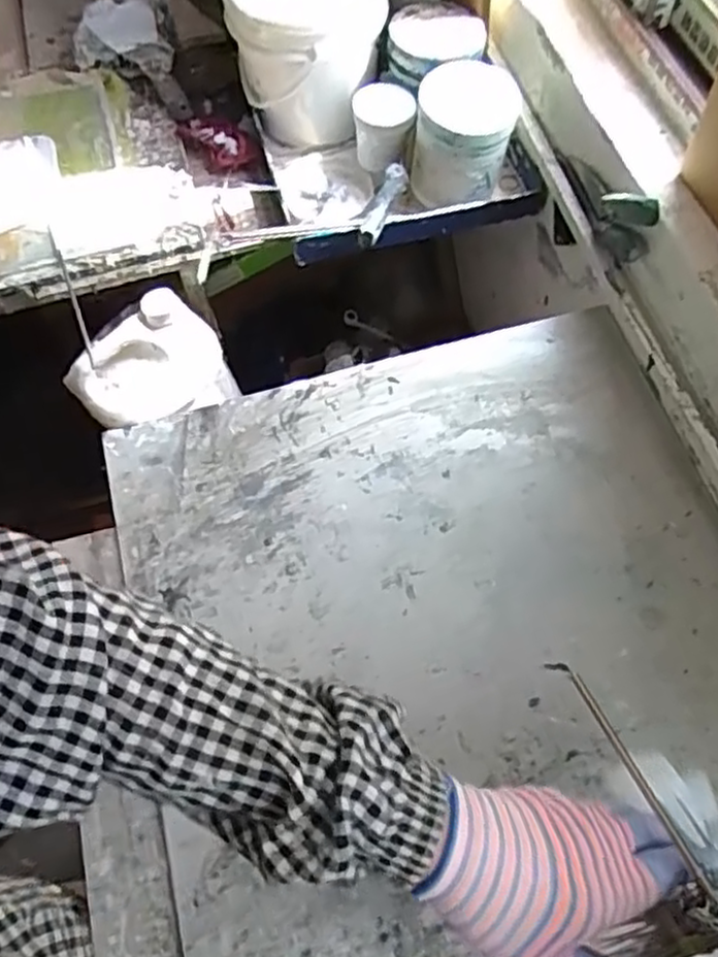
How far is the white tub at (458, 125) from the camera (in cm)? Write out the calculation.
Endpoints: (465, 60), (465, 204)
Real size ≈ 17.6 cm
Size in pixels = 204 - 60 = 144 px
Focal length ≈ 740 px
Depth = focal length · real size / size in pixels = 740 · 17.6 / 144 = 90.4 cm
